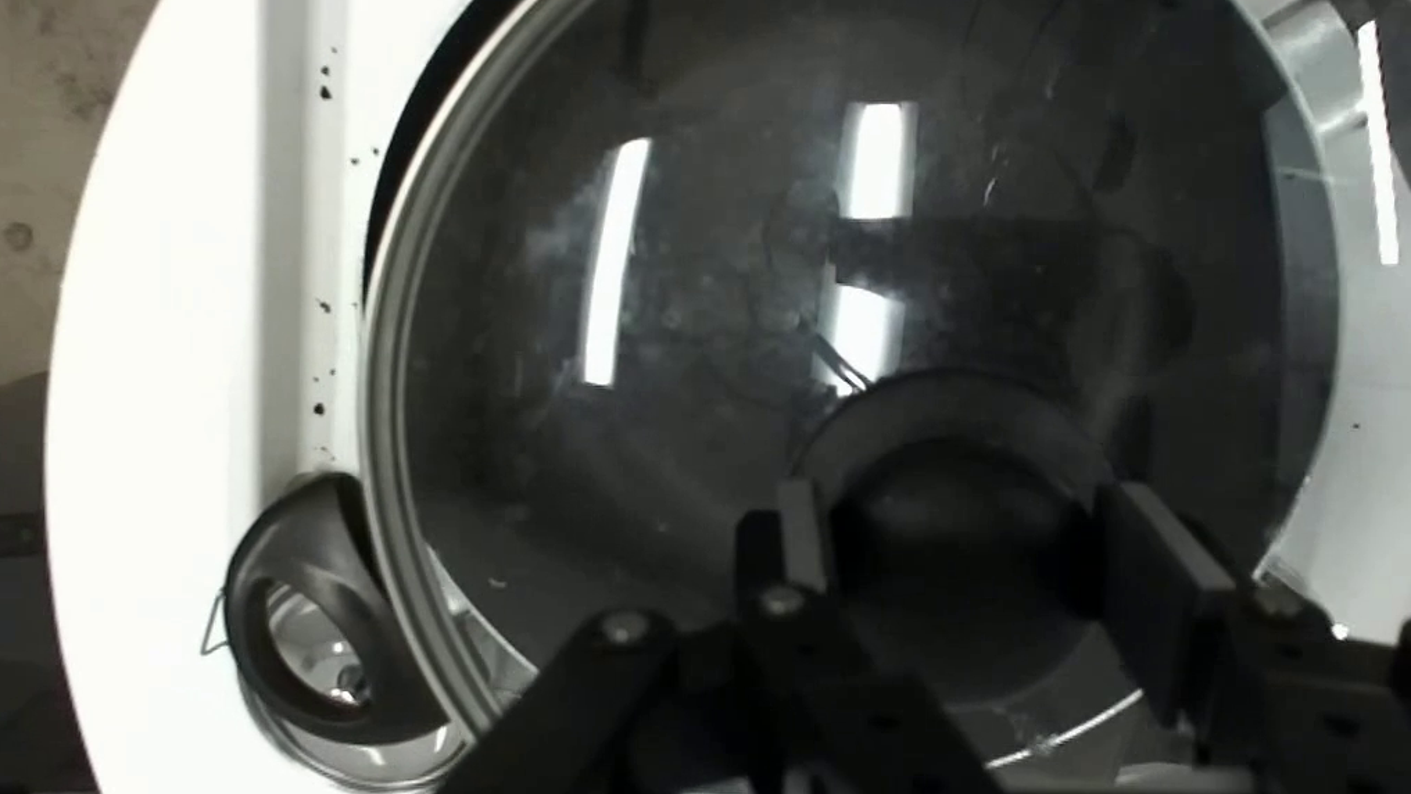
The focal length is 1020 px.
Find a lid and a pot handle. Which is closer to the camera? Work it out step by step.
Lid: at (1087, 197), depth ≈ 22.0 cm
Pot handle: at (304, 547), depth ≈ 31.5 cm
Depths: 22.0 < 31.5
Answer: lid
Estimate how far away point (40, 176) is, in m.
1.22
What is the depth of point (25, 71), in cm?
118.4
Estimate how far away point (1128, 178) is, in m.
0.22
